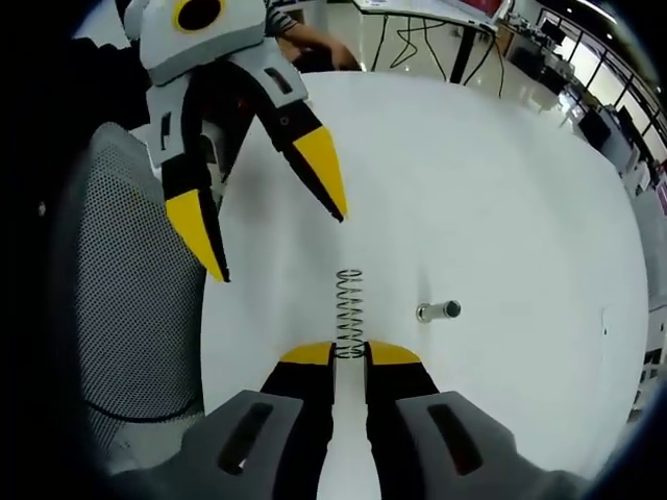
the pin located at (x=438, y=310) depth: 13.8 cm
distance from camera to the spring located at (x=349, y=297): 18.8 cm
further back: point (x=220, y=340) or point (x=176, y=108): point (x=220, y=340)
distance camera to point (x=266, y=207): 22.1 cm
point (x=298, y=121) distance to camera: 10.1 cm
